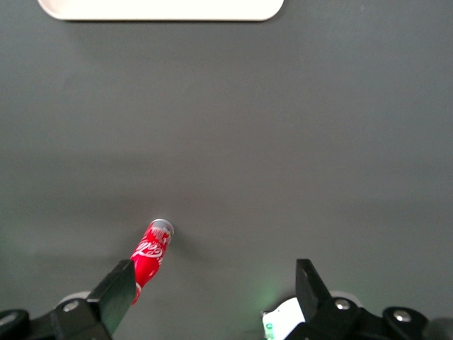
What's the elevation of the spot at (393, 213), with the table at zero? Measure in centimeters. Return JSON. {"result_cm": 0.0}
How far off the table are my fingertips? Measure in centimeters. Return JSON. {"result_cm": 36.0}
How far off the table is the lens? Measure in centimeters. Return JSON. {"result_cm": 48.6}
